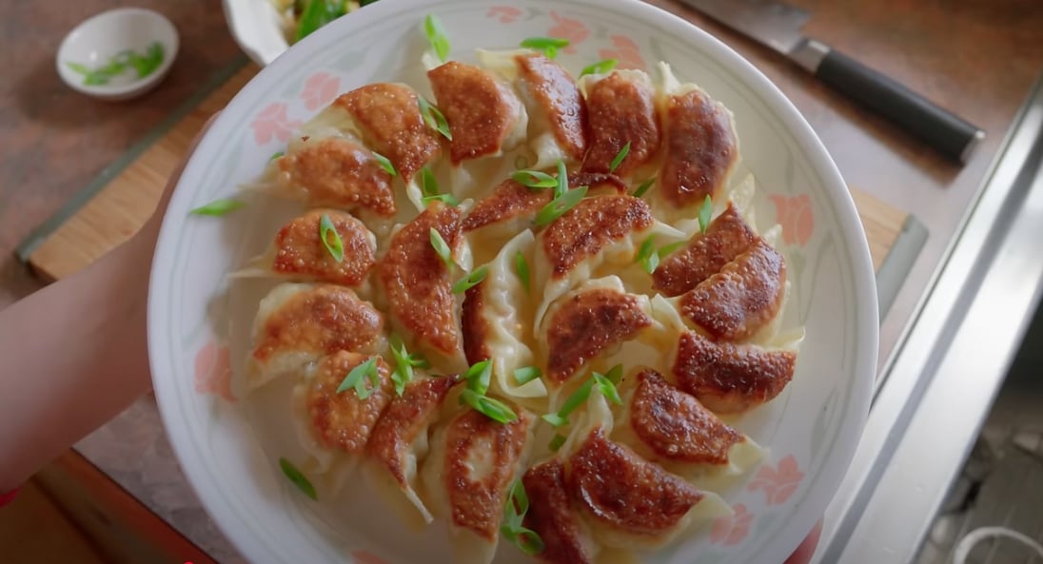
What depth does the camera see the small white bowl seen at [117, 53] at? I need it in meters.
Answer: 0.677
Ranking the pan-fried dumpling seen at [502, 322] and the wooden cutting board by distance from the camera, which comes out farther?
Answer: wooden cutting board
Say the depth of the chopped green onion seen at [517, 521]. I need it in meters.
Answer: 0.456
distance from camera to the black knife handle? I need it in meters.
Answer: 0.648
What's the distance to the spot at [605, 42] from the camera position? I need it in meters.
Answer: 0.539
